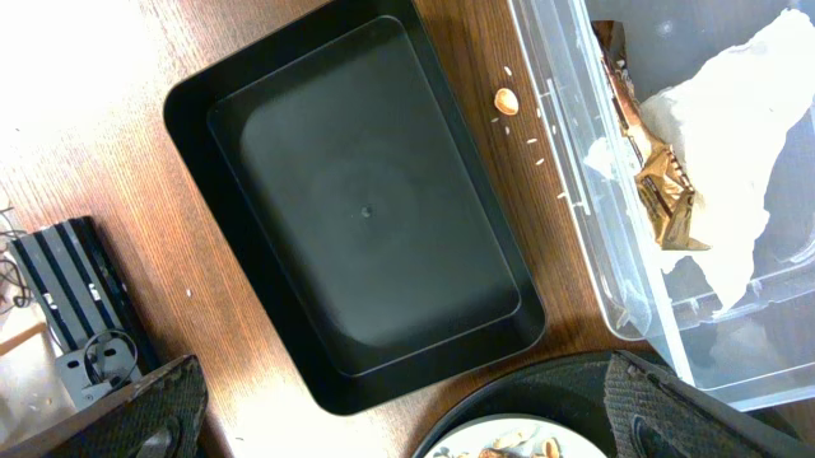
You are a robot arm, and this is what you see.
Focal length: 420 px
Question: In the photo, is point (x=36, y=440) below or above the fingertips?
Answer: below

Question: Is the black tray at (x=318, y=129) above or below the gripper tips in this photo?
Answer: above

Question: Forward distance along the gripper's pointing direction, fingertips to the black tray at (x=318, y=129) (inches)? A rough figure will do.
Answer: 10

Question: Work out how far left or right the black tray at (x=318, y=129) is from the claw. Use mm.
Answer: 68 left

